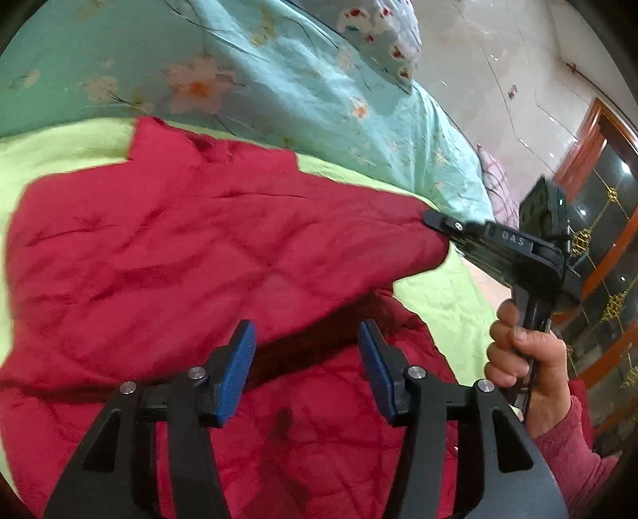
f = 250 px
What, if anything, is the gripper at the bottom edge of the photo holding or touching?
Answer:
Its jaws are open over the red fabric and do not appear to be holding anything.
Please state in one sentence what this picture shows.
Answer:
The picture shows a red quilted garment or cloth spread on a bed, with a black gripper in the foreground and a person's hand holding another black device against the red fabric.
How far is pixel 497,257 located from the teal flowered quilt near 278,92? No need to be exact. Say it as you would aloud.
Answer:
Three hundred sixty-six millimetres
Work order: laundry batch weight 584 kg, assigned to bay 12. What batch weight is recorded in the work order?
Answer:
584 kg
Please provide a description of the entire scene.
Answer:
A red quilted item lies on a light green sheet, with teal floral bedding behind it. The two jaws of a black gripper with blue tips extend from the bottom of the view, while a hand on the right holds a similar black device whose end meets the red fabric. A pale wall and a wooden-framed door with dark glass panes and gold-coloured decoration appear in the background.
